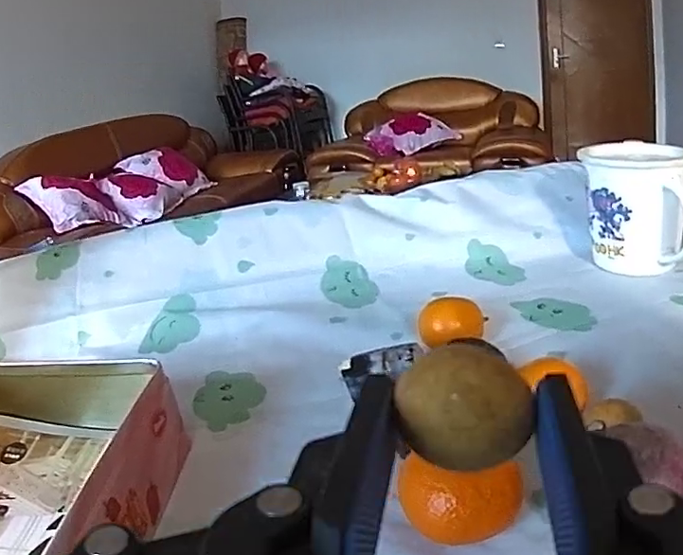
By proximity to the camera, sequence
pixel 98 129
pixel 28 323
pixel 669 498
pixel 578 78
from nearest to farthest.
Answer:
pixel 669 498 < pixel 28 323 < pixel 98 129 < pixel 578 78

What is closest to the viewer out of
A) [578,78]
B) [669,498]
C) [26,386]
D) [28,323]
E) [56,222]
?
[669,498]

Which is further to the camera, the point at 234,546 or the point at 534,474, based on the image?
the point at 534,474

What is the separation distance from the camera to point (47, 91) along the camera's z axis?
2.868 m

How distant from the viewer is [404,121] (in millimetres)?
3610

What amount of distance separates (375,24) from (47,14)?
246.7 cm

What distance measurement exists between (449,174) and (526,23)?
2.158m

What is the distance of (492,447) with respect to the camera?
0.105 meters

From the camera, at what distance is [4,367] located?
29.7 cm

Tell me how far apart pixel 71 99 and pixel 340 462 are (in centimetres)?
352.4

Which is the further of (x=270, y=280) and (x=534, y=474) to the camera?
(x=270, y=280)

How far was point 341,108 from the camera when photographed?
445.9cm

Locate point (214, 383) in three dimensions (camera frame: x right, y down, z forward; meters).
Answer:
(-0.080, 0.065, 0.352)

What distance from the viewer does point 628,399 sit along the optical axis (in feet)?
0.867

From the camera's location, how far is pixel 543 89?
13.130ft

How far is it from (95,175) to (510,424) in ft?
10.039

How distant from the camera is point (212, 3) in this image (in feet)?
14.280

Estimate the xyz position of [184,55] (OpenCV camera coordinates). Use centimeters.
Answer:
(-125.2, -163.3, 406.6)

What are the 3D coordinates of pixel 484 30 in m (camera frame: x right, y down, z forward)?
(1.017, -1.851, 3.963)

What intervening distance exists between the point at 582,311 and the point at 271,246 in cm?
25.6

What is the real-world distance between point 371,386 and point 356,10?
456.7 cm

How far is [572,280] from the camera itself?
16.79 inches

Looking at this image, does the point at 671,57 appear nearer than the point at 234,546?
No
